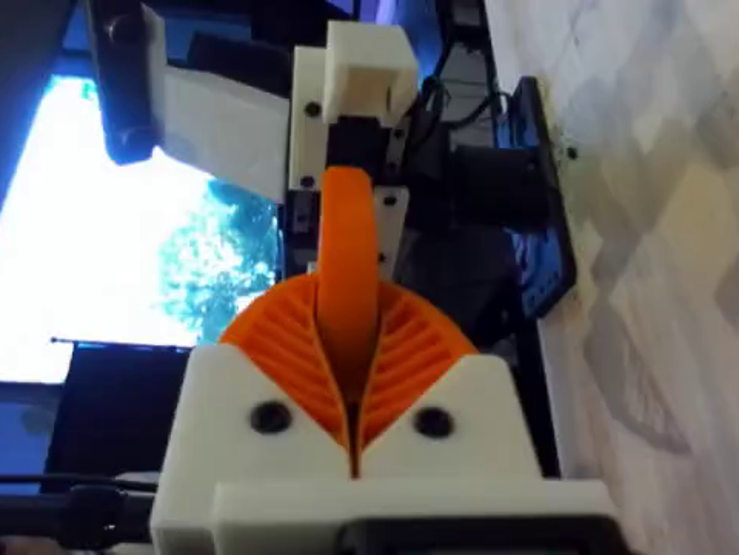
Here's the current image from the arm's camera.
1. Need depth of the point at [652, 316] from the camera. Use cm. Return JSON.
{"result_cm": 30.6}
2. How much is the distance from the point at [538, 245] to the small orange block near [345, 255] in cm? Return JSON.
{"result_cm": 31.3}
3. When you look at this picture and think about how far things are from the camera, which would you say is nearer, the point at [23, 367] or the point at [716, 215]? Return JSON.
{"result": "point at [716, 215]"}
